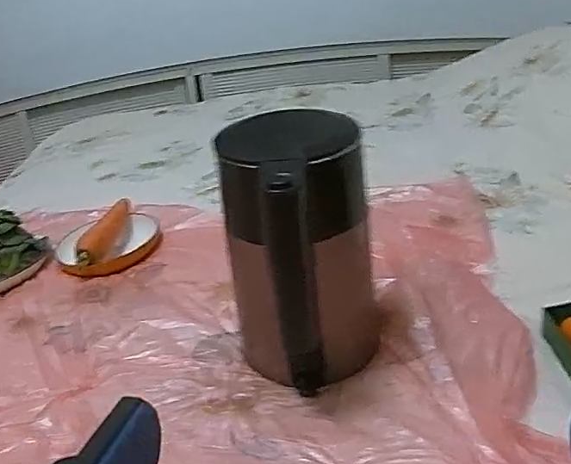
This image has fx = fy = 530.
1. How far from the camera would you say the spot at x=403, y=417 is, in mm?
419 mm
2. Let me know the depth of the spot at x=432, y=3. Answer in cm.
209 cm
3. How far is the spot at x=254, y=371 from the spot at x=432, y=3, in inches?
80 in
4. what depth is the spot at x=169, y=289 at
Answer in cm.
67 cm
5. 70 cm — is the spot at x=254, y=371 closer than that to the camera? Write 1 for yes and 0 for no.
1
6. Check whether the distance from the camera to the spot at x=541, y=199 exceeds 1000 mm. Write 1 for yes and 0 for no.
0
